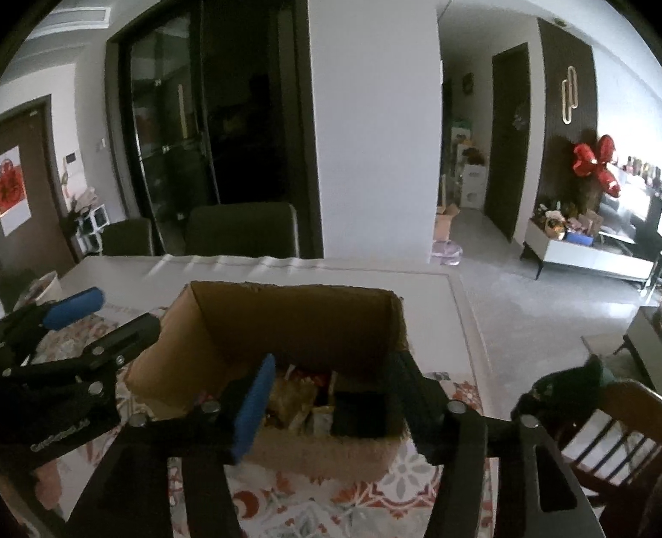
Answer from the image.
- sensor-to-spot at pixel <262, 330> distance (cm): 29
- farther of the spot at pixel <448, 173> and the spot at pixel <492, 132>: spot at pixel <448, 173>
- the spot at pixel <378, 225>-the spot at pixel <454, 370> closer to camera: spot at pixel <454, 370>
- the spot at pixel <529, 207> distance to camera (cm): 179
